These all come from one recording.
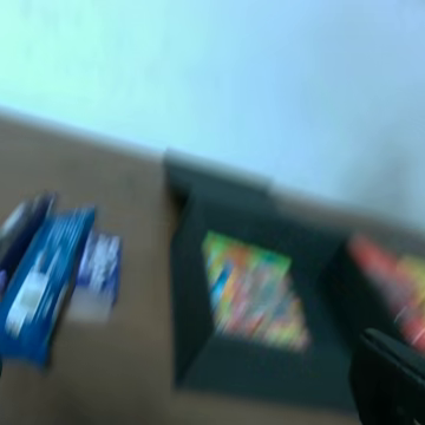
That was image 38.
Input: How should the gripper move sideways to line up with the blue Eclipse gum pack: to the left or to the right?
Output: left
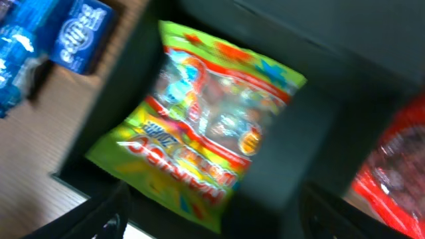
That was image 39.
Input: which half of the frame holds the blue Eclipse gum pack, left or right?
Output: left
